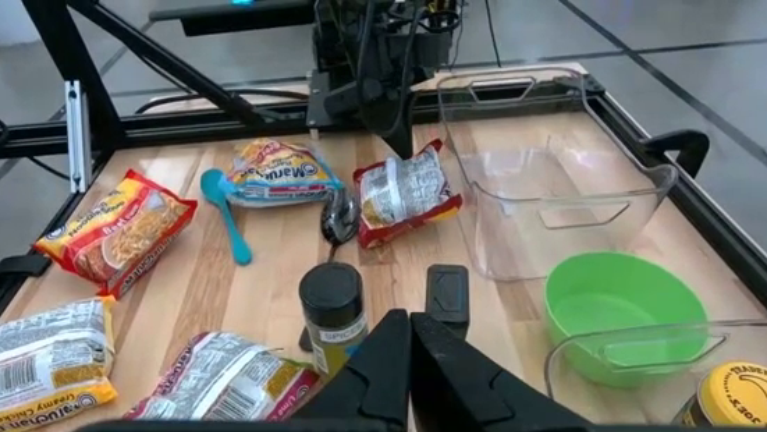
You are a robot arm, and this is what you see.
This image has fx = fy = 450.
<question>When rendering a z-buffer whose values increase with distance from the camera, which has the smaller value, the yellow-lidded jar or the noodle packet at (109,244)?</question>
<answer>The yellow-lidded jar</answer>
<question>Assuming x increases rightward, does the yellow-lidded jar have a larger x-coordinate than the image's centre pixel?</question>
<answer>Yes</answer>
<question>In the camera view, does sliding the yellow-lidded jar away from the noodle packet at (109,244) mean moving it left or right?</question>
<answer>Right</answer>
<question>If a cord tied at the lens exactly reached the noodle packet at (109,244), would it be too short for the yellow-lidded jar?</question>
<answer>No</answer>
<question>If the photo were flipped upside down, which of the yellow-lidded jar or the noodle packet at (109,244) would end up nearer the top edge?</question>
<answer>The yellow-lidded jar</answer>
